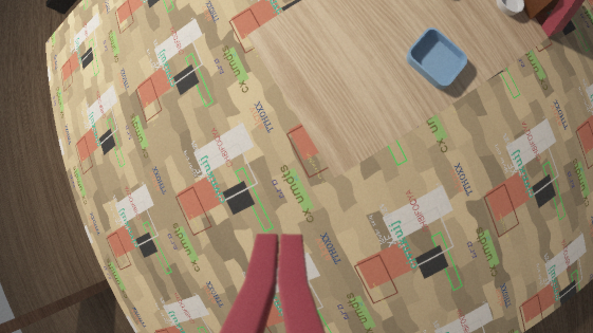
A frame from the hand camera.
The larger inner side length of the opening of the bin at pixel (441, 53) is 6.9 centimetres.
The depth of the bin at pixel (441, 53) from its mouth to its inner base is 1.9 centimetres.
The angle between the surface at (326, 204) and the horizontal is 0 degrees.
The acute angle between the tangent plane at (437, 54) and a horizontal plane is 0 degrees.
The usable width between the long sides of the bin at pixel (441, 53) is 5.9 centimetres.
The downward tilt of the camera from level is 78 degrees.
